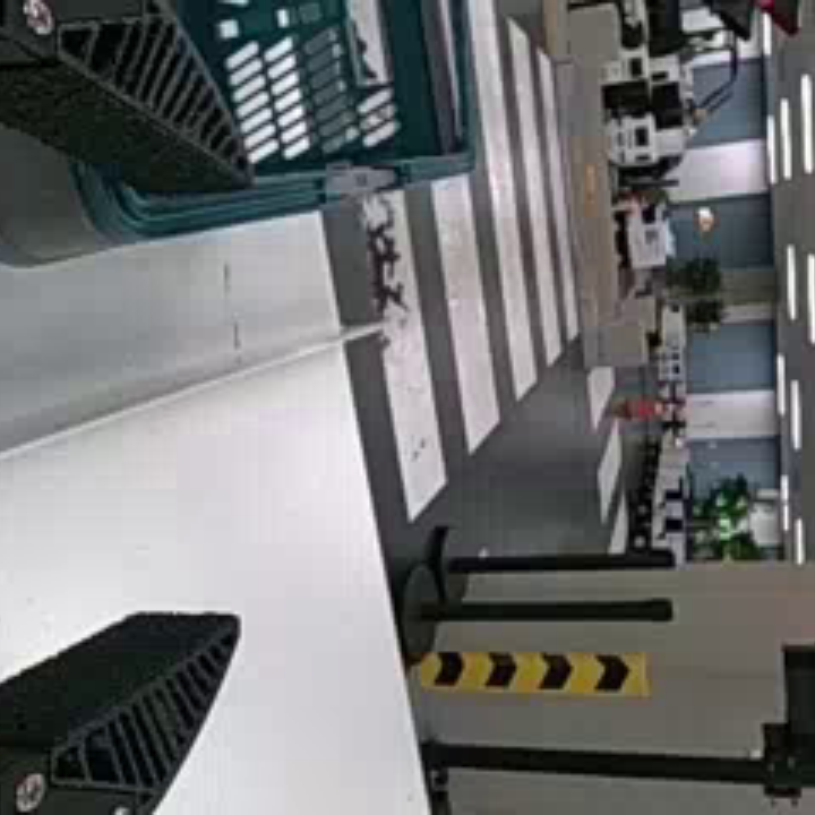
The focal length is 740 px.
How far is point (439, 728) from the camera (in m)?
2.603
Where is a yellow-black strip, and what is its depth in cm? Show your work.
Position in the image: (463, 670)
Edges: (419, 669), (646, 676)
Size in pixels = √((646 - 419)² + (676 - 669)²) = 227 px
Actual size ≈ 78.0 cm
Distance from the camera = focal length · actual size / size in pixels = 740 · 78.0 / 227 = 254.3 cm
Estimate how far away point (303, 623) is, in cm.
51.7
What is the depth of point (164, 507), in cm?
39.2
